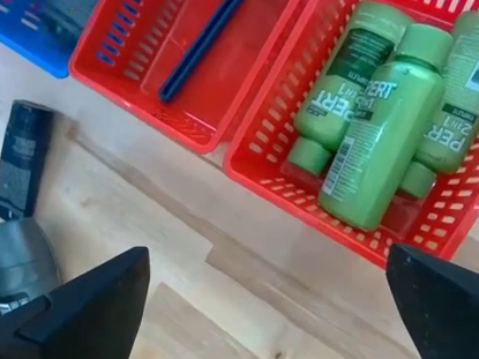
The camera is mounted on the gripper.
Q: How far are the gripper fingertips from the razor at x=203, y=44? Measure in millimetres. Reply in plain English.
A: The razor at x=203, y=44 sits 193 millimetres from the gripper's fingertips.
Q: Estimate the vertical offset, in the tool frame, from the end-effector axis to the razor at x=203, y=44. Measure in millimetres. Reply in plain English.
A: The up/down offset of the razor at x=203, y=44 from the tool axis, in the gripper's frame, is 67 millimetres up.
